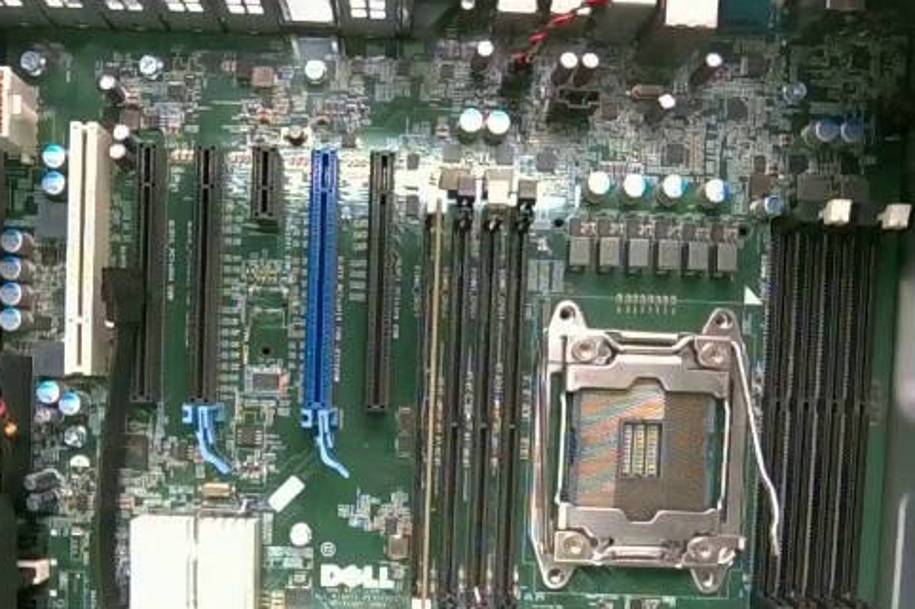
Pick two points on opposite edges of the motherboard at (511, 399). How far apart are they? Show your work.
Actual span ≈ 30.3 cm
Opposite edges: (38, 408), (885, 392)
Span in the image = sqrt((885 - 38)^2 + (408 - 392)^2) = 847 px
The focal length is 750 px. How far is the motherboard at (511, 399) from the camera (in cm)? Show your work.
Depth = focal length * actual span / span in the image = 750 * 30.3 / 847 = 26.8 cm
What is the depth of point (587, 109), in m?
0.254
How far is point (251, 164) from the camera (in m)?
0.266
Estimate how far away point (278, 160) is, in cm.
26.0
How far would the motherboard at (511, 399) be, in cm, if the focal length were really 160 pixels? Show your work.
Depth = focal length * actual span / span in the image = 160 * 30.3 / 847 = 5.7 cm
